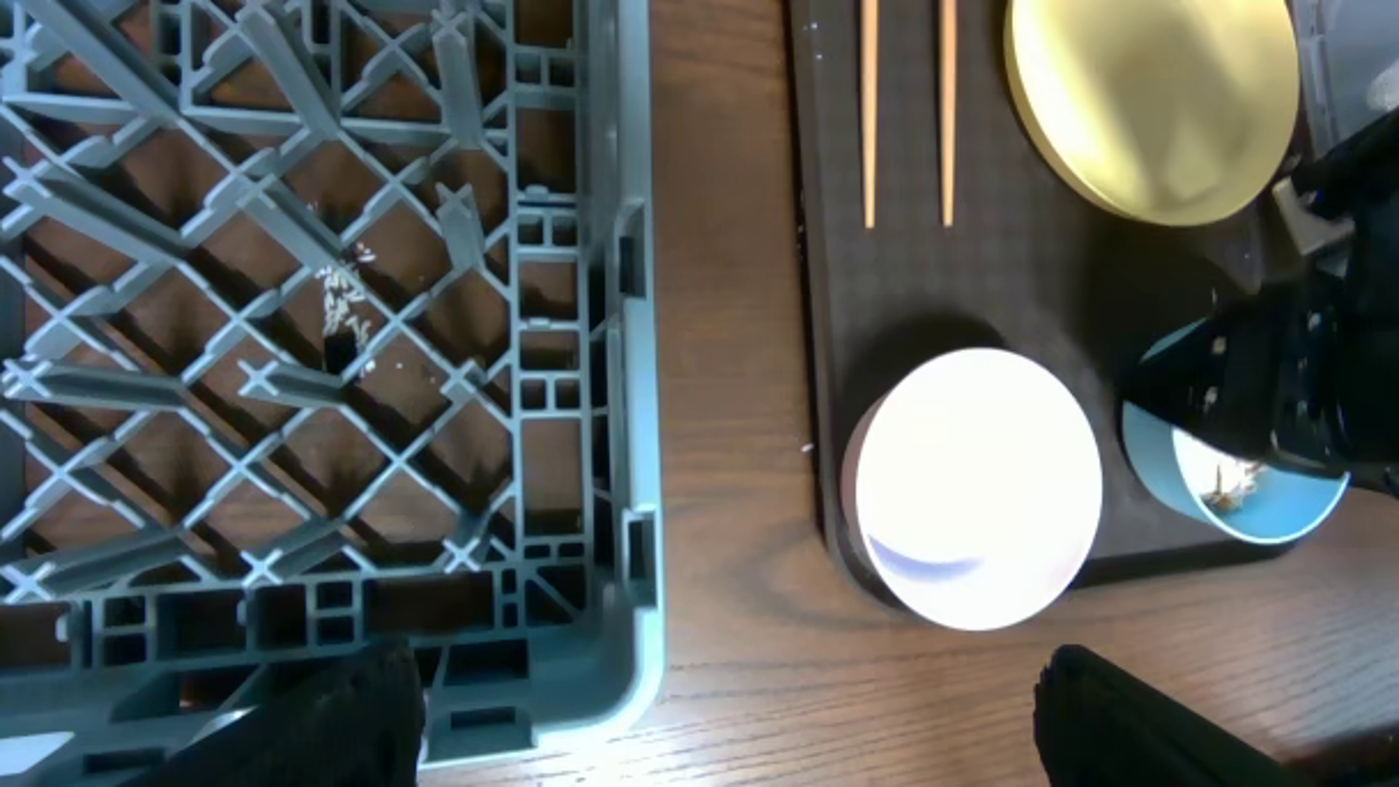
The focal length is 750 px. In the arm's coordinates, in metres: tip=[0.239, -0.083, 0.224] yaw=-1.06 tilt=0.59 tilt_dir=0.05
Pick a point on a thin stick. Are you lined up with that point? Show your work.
Thin stick: pixel (868, 136)
Going straight down, the gripper lands at: (574, 528)
Error right in the image ~ 0.132 m
Error up in the image ~ 0.183 m
Image right, in the arm's axes = (cos(yaw), sin(yaw)) = (cos(-1.06), sin(-1.06)) = (0.489, -0.872)
Image up, in the arm's axes = (-sin(yaw), cos(yaw)) = (0.872, 0.489)
Move = error right * image right + error up * image up = 0.132 * (0.489, -0.872) + 0.183 * (0.872, 0.489) = (0.224, -0.026) m
Target = tip + move = (0.239, -0.083) + (0.224, -0.026) = (0.463, -0.109) m
Distance to move = sqrt(0.224**2 + (-0.026)**2) = 0.226 m
Lined up (within 0.02 m)? 0.226 >= 0.02, so no
